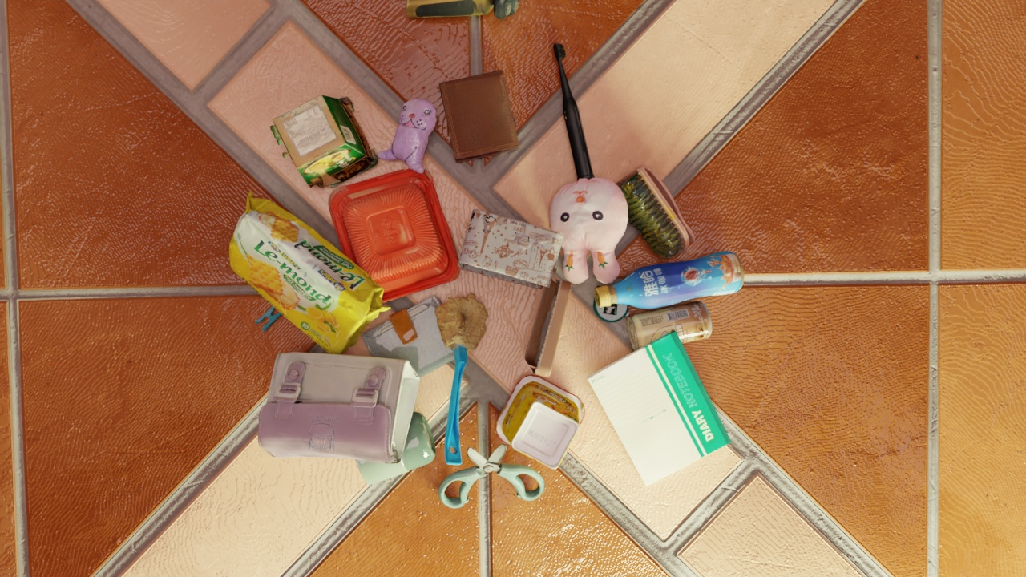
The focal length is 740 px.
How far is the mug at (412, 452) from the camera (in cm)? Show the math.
Endpoints: (365, 481), (429, 426)
Actual span ≈ 12.6 cm
Apparent span = √((429 − 365)² + (481 − 426)²) = 84 px
Distance = focal length × actual span ÷ apparent span = 740 × 12.6 ÷ 84 = 111.0 cm
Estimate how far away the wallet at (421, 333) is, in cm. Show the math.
Endpoints: (363, 339), (440, 300)
Actual span ≈ 13.0 cm
Apparent span = √((440 − 363)² + (339 − 300)²) = 86 px
Distance = focal length × actual span ÷ apparent span = 740 × 13.0 ÷ 86 = 111.9 cm
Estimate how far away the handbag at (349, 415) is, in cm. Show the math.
Endpoints: (260, 411), (413, 411)
Actual span ≈ 21.8 cm
Apparent span = 413 − 260 = 153 px
Distance = focal length × actual span ÷ apparent span = 740 × 21.8 ÷ 153 = 105.4 cm
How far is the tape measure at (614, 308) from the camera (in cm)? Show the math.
Endpoints: (611, 285), (611, 322)
Actual span ≈ 5.7 cm
Apparent span = 322 − 285 = 37 px
Distance = focal length × actual span ÷ apparent span = 740 × 5.7 ÷ 37 = 114.0 cm
